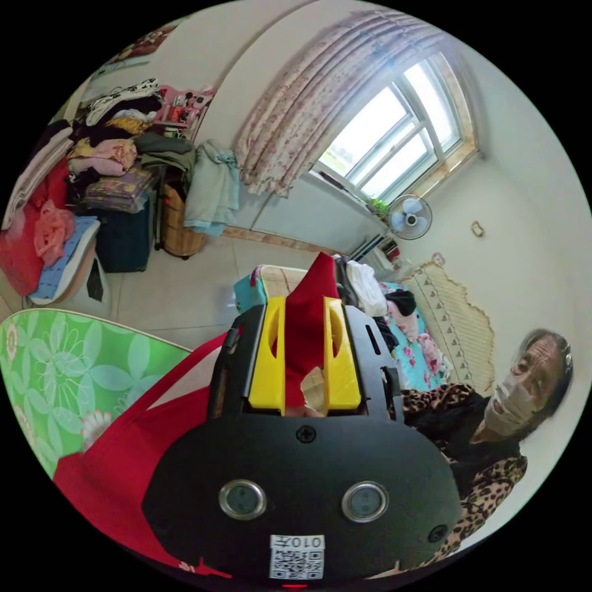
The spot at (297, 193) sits 156.9 cm from the camera.
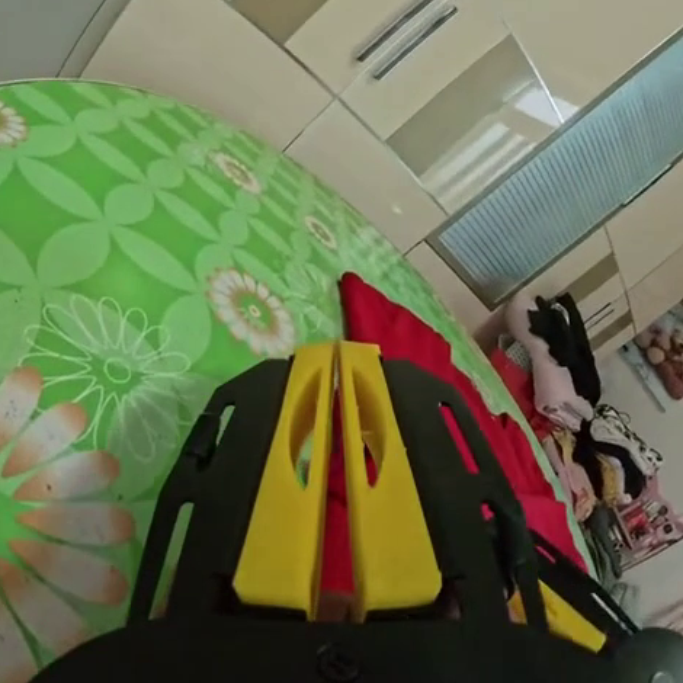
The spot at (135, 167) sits 30.6 cm from the camera.
